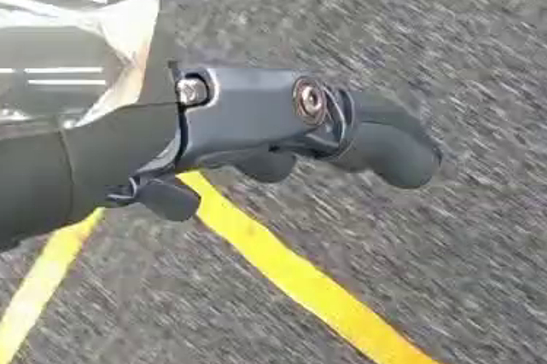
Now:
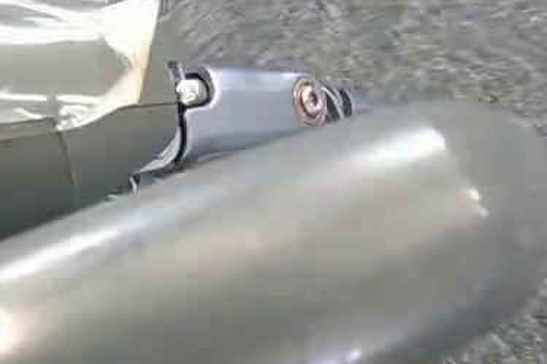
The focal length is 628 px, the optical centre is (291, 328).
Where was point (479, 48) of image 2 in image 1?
[510, 68]
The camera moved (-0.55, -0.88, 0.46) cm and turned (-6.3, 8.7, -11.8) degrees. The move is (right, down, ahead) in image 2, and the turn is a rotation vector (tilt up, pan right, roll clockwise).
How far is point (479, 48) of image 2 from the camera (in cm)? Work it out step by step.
Same point in image 1: (510, 68)
Lens distortion: small
Corrected for the turn = (510, 68) rotated by (6.3, -8.7, 11.8) degrees = (471, 40)
Parallax in x = 471 − 479 = -8 px, too small to triangulate
Estimated depth ≈ 61.3 cm
